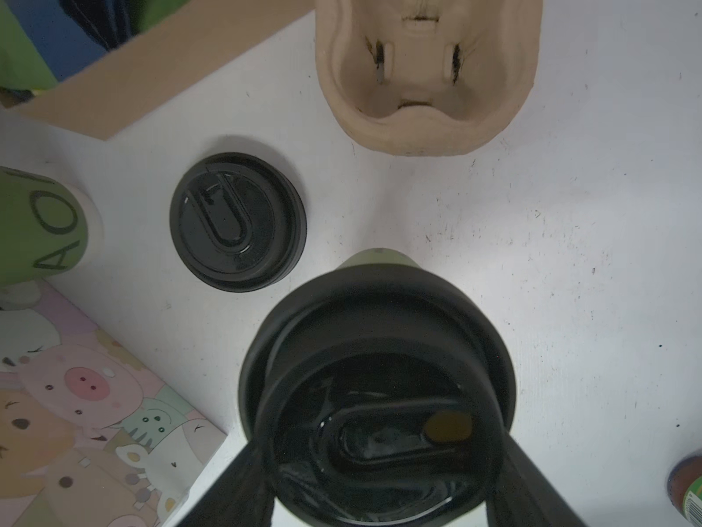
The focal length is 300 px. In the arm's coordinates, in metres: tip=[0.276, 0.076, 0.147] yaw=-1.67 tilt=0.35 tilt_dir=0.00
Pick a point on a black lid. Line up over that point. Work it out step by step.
Black lid: pixel (237, 206)
Spot straight below the gripper: (373, 443)
Gap right in the picture ≈ -0.087 m
Gap up in the picture ≈ 0.080 m
Picture right, in the arm's axes = (cos(yaw), sin(yaw)) = (cos(-1.67), sin(-1.67)) = (-0.099, -0.995)
Picture up, in the arm's axes = (-sin(yaw), cos(yaw)) = (0.995, -0.099)
Move = gap right * picture right + gap up * picture up = -0.087 * (-0.099, -0.995) + 0.080 * (0.995, -0.099) = (0.088, 0.079) m
New position = tip + move = (0.276, 0.076) + (0.088, 0.079) = (0.364, 0.155) m
Length of the move = sqrt(0.088^2 + 0.079^2) = 0.118 m
Lined up to begin with (within 0.02 m)? 0.118 >= 0.02, so no
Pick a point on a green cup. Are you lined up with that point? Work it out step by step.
Green cup: pixel (11, 228)
Spot straight below the gripper: (373, 443)
Gap right in the picture ≈ -0.205 m
Gap up in the picture ≈ 0.065 m
Picture right, in the arm's axes = (cos(yaw), sin(yaw)) = (cos(-1.67), sin(-1.67)) = (-0.099, -0.995)
Picture up, in the arm's axes = (-sin(yaw), cos(yaw)) = (0.995, -0.099)
Move = gap right * picture right + gap up * picture up = -0.205 * (-0.099, -0.995) + 0.065 * (0.995, -0.099) = (0.085, 0.198) m
New position = tip + move = (0.276, 0.076) + (0.085, 0.198) = (0.361, 0.274) m
Length of the move = sqrt(0.085^2 + 0.198^2) = 0.215 m
Lined up (within 0.02 m)? 0.215 >= 0.02, so no
